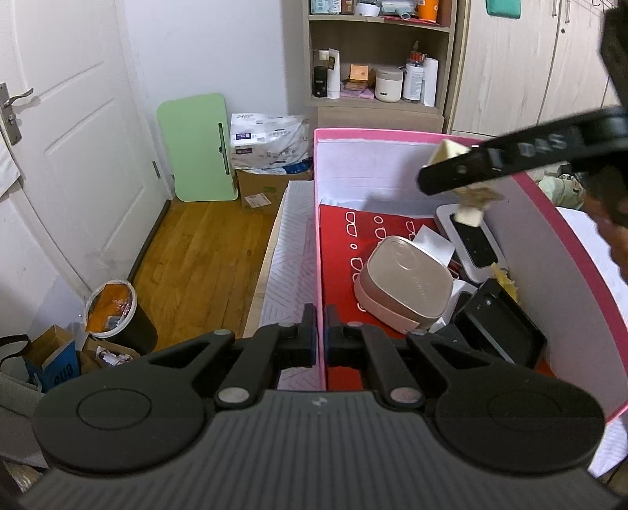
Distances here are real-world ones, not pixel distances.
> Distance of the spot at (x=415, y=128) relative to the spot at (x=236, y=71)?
79.8 centimetres
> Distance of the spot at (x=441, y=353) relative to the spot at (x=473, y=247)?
23.2 centimetres
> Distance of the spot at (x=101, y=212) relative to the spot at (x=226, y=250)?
57.9 centimetres
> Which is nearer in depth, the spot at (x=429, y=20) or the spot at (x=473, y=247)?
The spot at (x=473, y=247)
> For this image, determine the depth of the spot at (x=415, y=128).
93.8 centimetres
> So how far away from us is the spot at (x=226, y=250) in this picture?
125.6 centimetres
